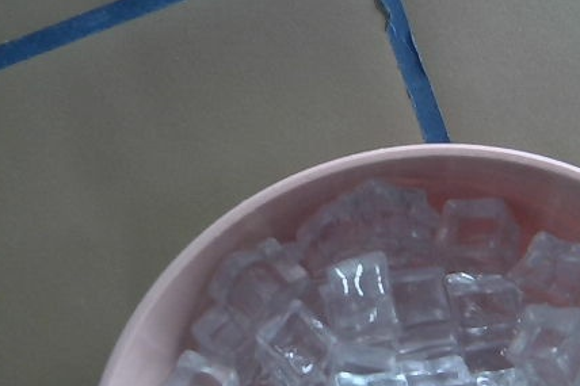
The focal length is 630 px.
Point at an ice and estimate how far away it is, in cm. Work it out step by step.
Position in the image: (479, 230)
Edges: (437, 233), (518, 236)
Size in the image = √((518 - 437)² + (236 - 233)²) = 81 px
True size ≈ 2.9 cm
Depth = focal length × true size / size in the image = 630 × 2.9 / 81 = 22.6 cm
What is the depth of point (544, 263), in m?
0.218
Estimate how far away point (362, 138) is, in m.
0.270
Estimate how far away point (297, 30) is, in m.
0.270
